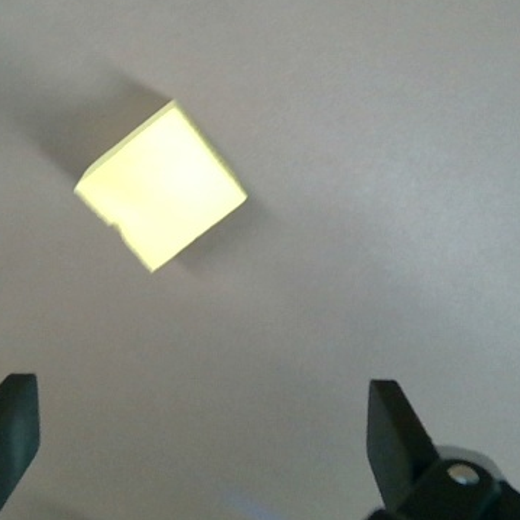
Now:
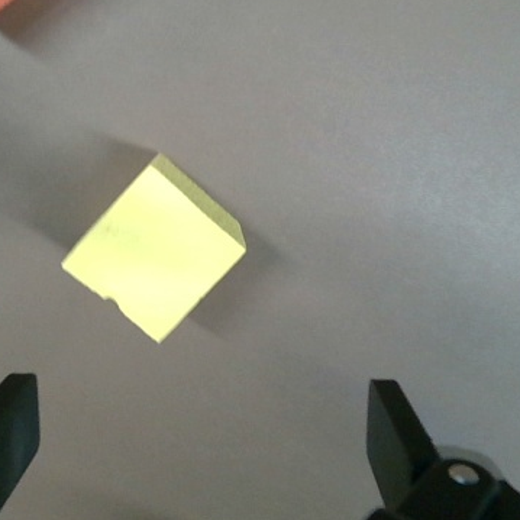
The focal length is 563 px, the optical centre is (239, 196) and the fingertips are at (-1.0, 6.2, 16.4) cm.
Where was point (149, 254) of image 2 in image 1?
[158, 189]
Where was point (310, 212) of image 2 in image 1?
[301, 175]
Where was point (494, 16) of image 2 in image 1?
[490, 27]
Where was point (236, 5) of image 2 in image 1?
out of view
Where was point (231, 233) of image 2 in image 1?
[235, 182]
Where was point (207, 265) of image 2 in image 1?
[209, 207]
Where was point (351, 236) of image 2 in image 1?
[332, 203]
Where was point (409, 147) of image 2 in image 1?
[396, 131]
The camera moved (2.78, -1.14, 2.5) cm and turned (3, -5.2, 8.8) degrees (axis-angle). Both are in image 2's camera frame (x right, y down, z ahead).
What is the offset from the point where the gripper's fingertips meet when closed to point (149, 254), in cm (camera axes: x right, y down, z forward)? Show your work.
In image 1: (158, 189)
Lens distortion: small
With the camera's turn undone = (158, 189) rotated by (-3, 5.2, -8.8) degrees = (212, 227)
Disparity in x = 212 - 149 = 63 px
Pixels from centre = 212 - 239 = -27 px
Depth = (focal length * move right - pixels from centre * move ahead) / disparity = (563 * 2.78 - (-27) * 2.5) / 63 = (1565.14 - (-67.5)) / 63 = 1632.64 / 63 = 25.9 cm
Right of the camera = (x - centre x) * depth / focal length = (149 - 239) * 25.9 / 563 = -4.1 cm
Down from the camera = (y - centre y) * depth / focal length = (254 - 196) * 25.9 / 563 = 2.7 cm
From the fingertips = (right, down, depth) - fingertips = (-4.1, 2.7, 25.9) - (-1.0, 6.2, 16.4) = (-3.1, -3.5, 9.5) cm
Between the fingers? no
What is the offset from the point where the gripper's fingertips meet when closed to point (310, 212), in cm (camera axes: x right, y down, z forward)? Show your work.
In image 1: (301, 175)
Lens distortion: small
With the camera's turn undone = (301, 175) rotated by (-3, 5.2, -8.8) degrees = (351, 191)
Disparity in x = 351 - 310 = 41 px
Pixels from centre = 351 - 239 = 112 px
Depth = (focal length * move right - pixels from centre * move ahead) / disparity = (563 * 2.78 - 112 * 2.5) / 41 = (1565.14 - 280) / 41 = 1285.14 / 41 = 31.3 cm
Right of the camera = (x - centre x) * depth / focal length = (310 - 239) * 31.3 / 563 = 3.9 cm
Down from the camera = (y - centre y) * depth / focal length = (212 - 196) * 31.3 / 563 = 0.9 cm
From the fingertips = (right, down, depth) - fingertips = (3.9, 0.9, 31.3) - (-1.0, 6.2, 16.4) = (4.9, -5.3, 14.9) cm
Between the fingers? no
